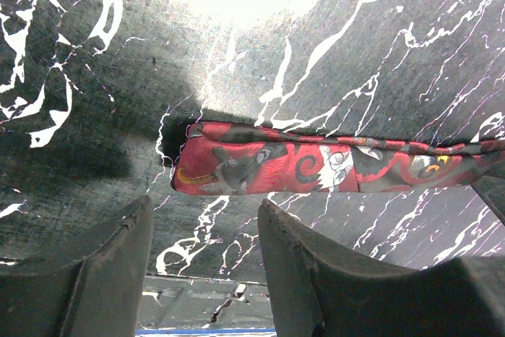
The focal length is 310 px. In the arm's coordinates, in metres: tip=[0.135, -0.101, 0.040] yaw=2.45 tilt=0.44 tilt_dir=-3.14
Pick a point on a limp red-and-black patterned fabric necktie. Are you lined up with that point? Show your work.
Limp red-and-black patterned fabric necktie: at (240, 160)
Spot straight below the gripper: (195, 187)
Gap right in the image ~ 0.024 m
Gap up in the image ~ 0.011 m
Image right, in the arm's axes = (cos(yaw), sin(yaw)) = (cos(2.45), sin(2.45)) = (-0.770, 0.638)
Image up, in the arm's axes = (-sin(yaw), cos(yaw)) = (-0.638, -0.770)
Move = gap right * image right + gap up * image up = 0.024 * (-0.770, 0.638) + 0.011 * (-0.638, -0.770) = (-0.025, 0.007) m
New position = tip + move = (0.135, -0.101) + (-0.025, 0.007) = (0.110, -0.094) m
Distance to move = sqrt((-0.025)**2 + 0.007**2) = 0.026 m
Lined up (within 0.02 m)? 0.026 >= 0.02, so no
